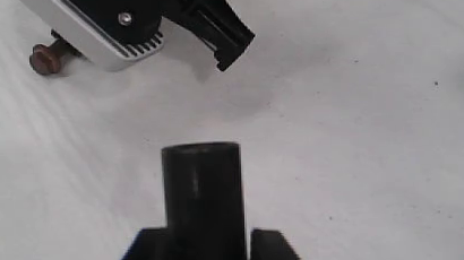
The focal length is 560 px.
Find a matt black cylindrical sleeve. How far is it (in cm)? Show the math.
Pixel: (203, 192)
Opposite edges: (166, 228), (244, 222)
Span in the image = sqrt((244 - 166)^2 + (228 - 222)^2) = 78 px
Actual span ≈ 1.7 cm
Depth = focal length * actual span / span in the image = 560 * 1.7 / 78 = 12.2 cm
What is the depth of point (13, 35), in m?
0.380
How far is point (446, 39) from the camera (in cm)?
43.7
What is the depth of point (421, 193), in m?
0.381
